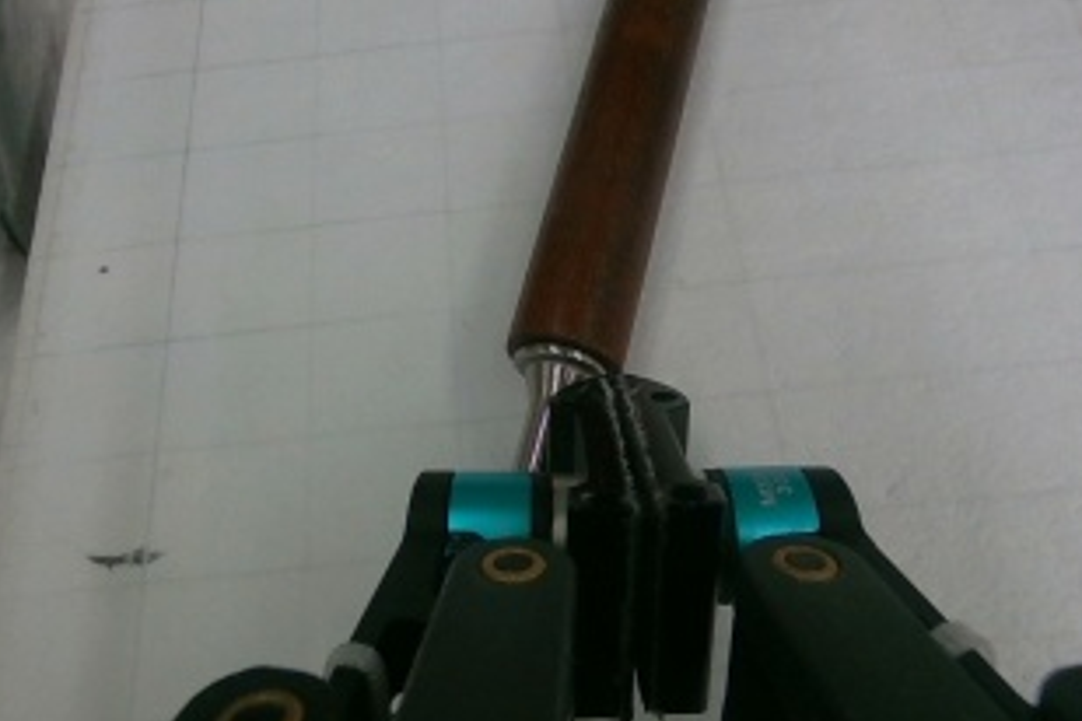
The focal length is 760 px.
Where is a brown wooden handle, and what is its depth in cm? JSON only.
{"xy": [586, 271], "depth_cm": 10.2}
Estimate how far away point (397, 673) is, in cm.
7.0
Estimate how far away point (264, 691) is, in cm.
5.7
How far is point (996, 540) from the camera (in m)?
0.106
